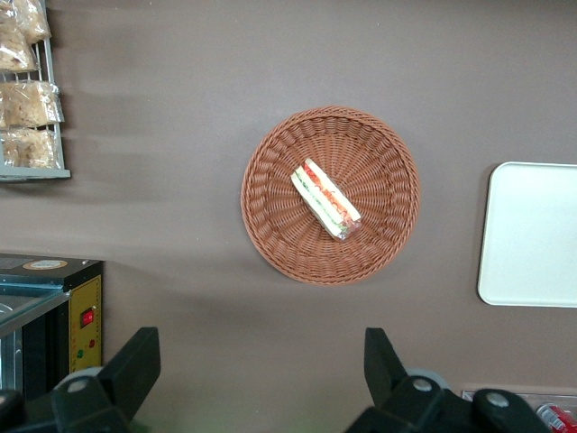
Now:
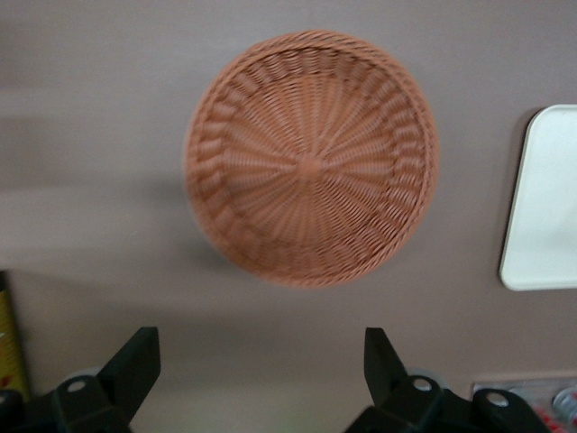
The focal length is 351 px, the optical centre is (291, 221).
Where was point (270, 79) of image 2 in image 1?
[304, 136]
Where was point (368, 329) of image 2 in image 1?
on the gripper
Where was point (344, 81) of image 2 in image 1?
[354, 139]
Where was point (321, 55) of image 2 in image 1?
[338, 121]
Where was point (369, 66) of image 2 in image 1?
[370, 129]
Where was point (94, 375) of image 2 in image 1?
on the gripper
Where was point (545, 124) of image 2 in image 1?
[504, 174]
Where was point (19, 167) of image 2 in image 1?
[127, 187]
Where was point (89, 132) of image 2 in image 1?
[177, 165]
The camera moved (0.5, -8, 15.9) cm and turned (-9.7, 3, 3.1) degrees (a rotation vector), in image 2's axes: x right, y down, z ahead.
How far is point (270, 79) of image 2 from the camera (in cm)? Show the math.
Match in image 1: (304, 136)
Lens distortion: small
With the camera's turn undone = (304, 136) rotated by (9.7, -3, -3.1) degrees = (279, 70)
Parallax in x = 279 - 270 = 9 px, too small to triangulate
Estimated depth ≈ 40.3 cm
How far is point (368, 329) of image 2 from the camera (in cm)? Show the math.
Match in image 1: it moves with the camera, so can't triangulate
Estimated depth ≈ 14.0 cm
